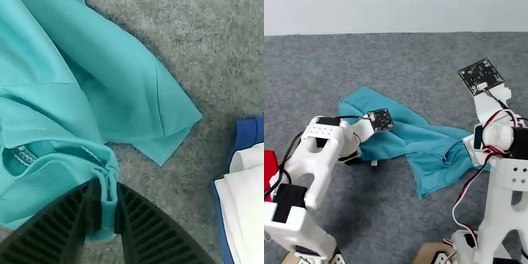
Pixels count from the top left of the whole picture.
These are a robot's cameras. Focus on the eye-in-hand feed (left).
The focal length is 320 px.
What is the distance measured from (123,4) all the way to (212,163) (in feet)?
0.526

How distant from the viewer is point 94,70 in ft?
0.838

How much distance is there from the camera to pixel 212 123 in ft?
0.965

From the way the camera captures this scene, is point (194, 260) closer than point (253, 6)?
Yes

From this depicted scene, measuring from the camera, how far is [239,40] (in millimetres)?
295

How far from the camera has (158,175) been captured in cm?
28.8

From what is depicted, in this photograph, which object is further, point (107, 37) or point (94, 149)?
point (107, 37)

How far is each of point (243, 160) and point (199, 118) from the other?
2.05 inches

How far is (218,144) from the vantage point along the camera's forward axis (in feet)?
0.974

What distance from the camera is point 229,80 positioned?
0.970 feet

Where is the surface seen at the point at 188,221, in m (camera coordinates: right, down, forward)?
(0.052, 0.083, 0.296)

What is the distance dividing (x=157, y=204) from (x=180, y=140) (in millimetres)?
62

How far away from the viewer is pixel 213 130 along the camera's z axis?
29.5 cm

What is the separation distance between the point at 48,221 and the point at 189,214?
213mm

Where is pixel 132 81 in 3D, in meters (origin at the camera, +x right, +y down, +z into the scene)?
(0.000, -0.040, 0.257)

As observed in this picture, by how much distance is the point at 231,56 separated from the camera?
29.5cm
